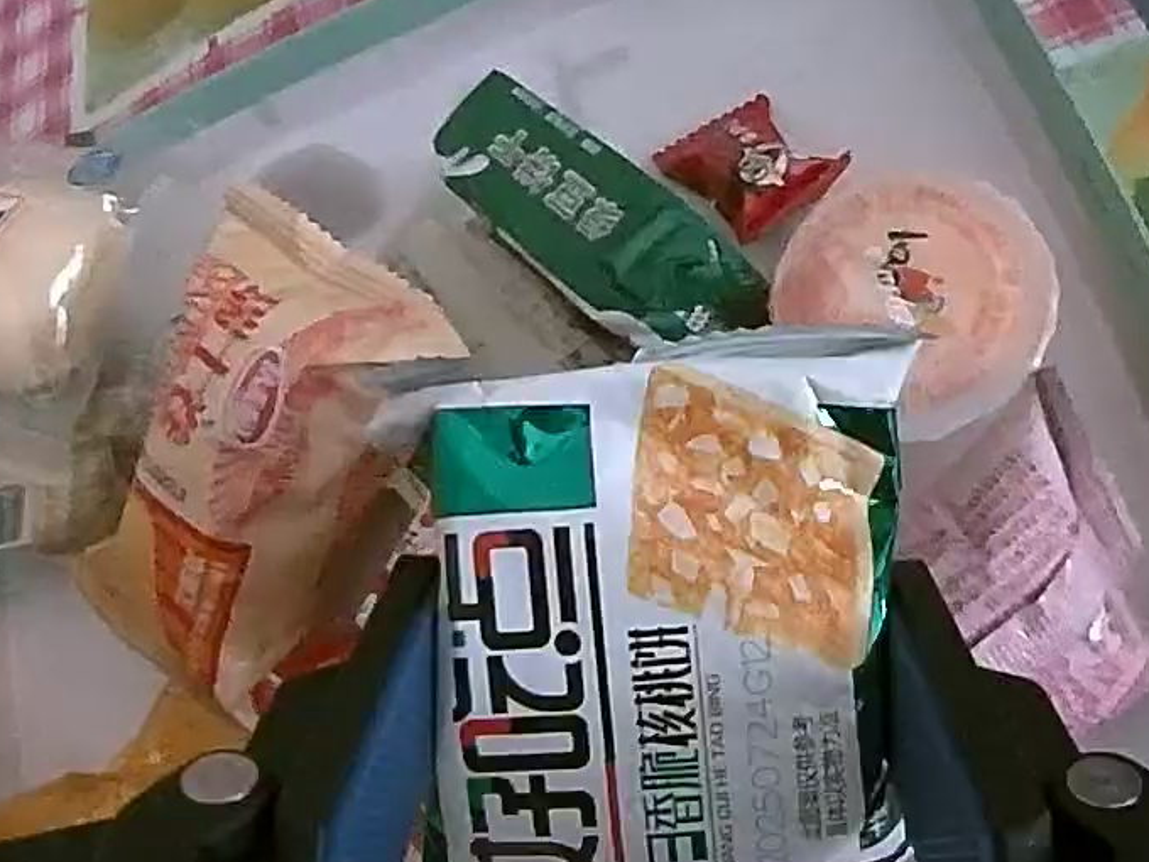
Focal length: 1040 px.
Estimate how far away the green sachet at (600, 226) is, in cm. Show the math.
Physical size ≈ 2.6 cm
Opposite edges: (554, 286), (644, 170)
Size in the image = sqrt((644 - 554)^2 + (286 - 170)^2) = 147 px
Distance from the camera = focal length * physical size / size in the image = 1040 * 2.6 / 147 = 18.4 cm
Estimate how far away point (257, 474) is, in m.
0.175
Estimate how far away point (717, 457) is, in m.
0.114
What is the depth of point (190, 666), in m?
0.179
